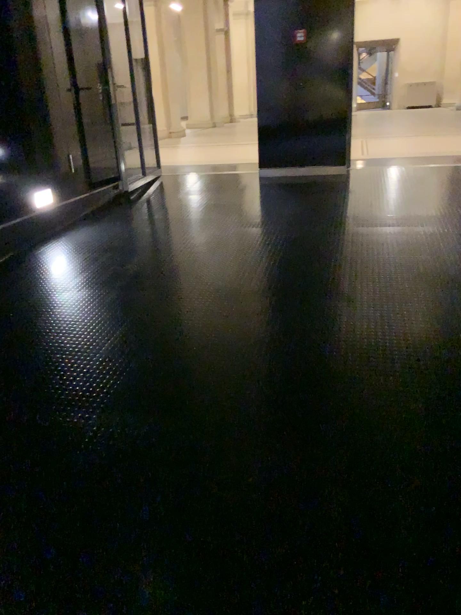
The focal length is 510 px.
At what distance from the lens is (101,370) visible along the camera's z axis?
241cm

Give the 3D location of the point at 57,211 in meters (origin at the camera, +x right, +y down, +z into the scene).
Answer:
(-1.54, -0.80, 4.56)

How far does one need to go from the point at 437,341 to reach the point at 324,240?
5.13 feet

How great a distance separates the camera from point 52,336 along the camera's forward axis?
272cm

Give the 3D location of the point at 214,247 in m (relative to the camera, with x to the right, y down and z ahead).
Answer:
(-0.12, -0.41, 3.89)

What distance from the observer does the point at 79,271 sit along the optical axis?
11.8 ft

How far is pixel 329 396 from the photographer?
2.09m

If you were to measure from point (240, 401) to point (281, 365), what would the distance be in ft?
1.04

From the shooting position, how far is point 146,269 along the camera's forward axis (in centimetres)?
360

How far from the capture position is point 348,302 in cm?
287

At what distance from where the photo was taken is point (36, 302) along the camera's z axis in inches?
123

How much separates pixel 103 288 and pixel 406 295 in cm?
187

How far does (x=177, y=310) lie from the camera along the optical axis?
2938mm

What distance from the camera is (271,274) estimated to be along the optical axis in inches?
131

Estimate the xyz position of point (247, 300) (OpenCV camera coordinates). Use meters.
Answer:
(0.10, 0.00, 2.98)

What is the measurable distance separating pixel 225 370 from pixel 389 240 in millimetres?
2012
